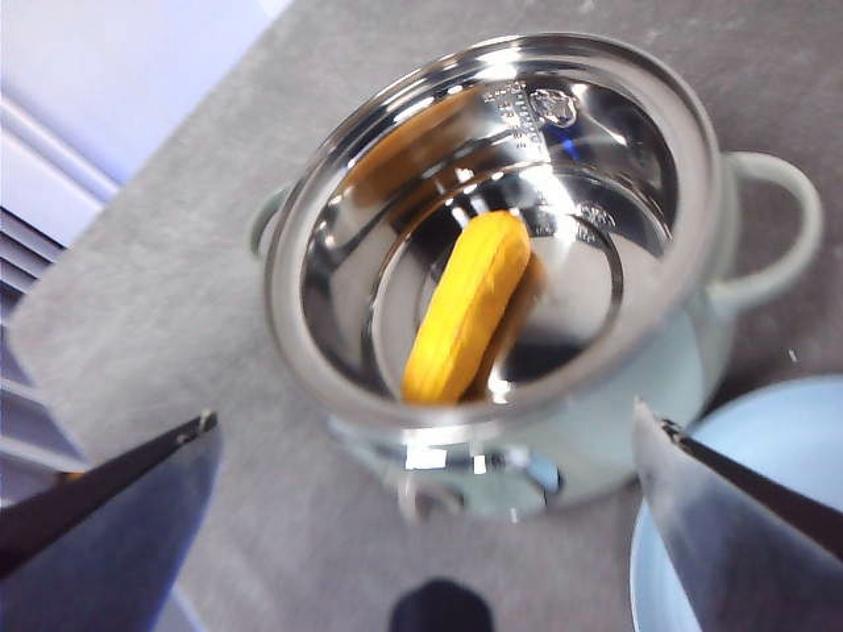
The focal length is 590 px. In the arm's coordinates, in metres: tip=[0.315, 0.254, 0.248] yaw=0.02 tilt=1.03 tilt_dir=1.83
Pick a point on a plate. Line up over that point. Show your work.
Plate: at (785, 421)
Where the gripper would land: (592, 602)
Gap right in the picture ~ 0.112 m
Gap up in the picture ~ 0.074 m
Picture right, in the arm's axes = (cos(yaw), sin(yaw)) = (cos(0.02), sin(0.02)) = (1.000, 0.020)
Picture up, in the arm's axes = (-sin(yaw), cos(yaw)) = (-0.020, 1.000)
Move = gap right * picture right + gap up * picture up = 0.112 * (1.000, 0.020) + 0.074 * (-0.020, 1.000) = (0.111, 0.076) m
Target = tip + move = (0.315, 0.254) + (0.111, 0.076) = (0.426, 0.330) m
Distance to move = sqrt(0.111**2 + 0.076**2) = 0.135 m
Lined up before moving (within 0.02 m)? 0.135 >= 0.02, so no
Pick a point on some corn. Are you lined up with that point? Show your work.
Corn: at (490, 256)
Where the gripper would land: (592, 602)
Gap right in the picture ~ -0.016 m
Gap up in the picture ~ 0.162 m
Picture right, in the arm's axes = (cos(yaw), sin(yaw)) = (cos(0.02), sin(0.02)) = (1.000, 0.020)
Picture up, in the arm's axes = (-sin(yaw), cos(yaw)) = (-0.020, 1.000)
Move = gap right * picture right + gap up * picture up = -0.016 * (1.000, 0.020) + 0.162 * (-0.020, 1.000) = (-0.019, 0.162) m
Target = tip + move = (0.315, 0.254) + (-0.019, 0.162) = (0.296, 0.416) m
Distance to move = sqrt((-0.019)**2 + 0.162**2) = 0.163 m
Lined up (within 0.02 m)? 0.163 >= 0.02, so no
